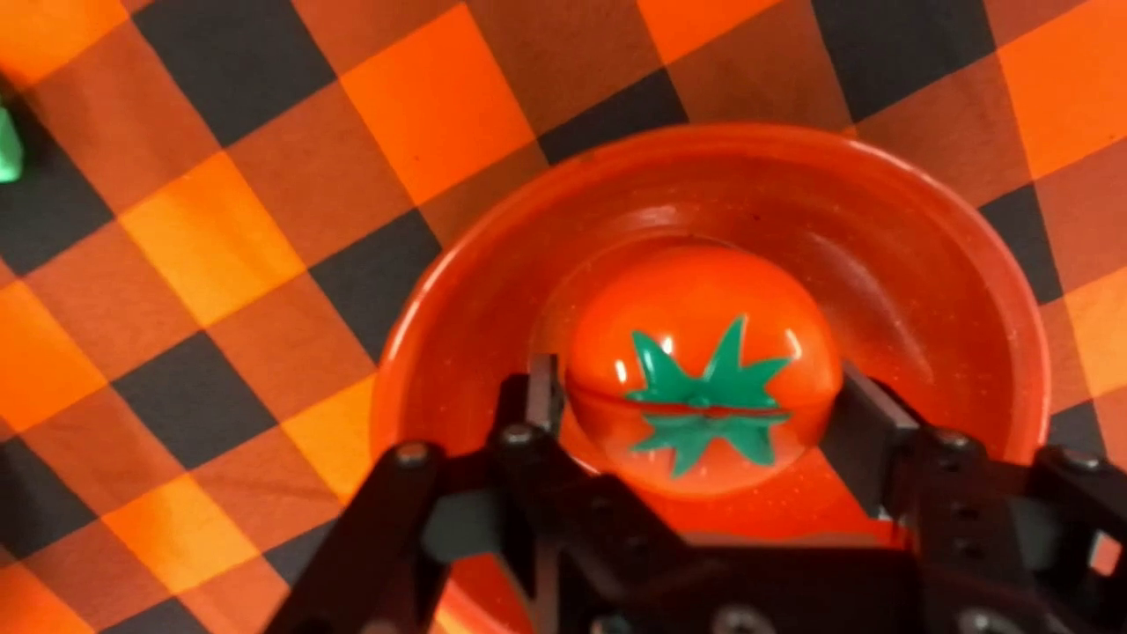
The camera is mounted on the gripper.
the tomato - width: 6 centimeters
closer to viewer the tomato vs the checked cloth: The tomato
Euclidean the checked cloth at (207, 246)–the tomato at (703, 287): 15 centimeters
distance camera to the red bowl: 14 centimeters
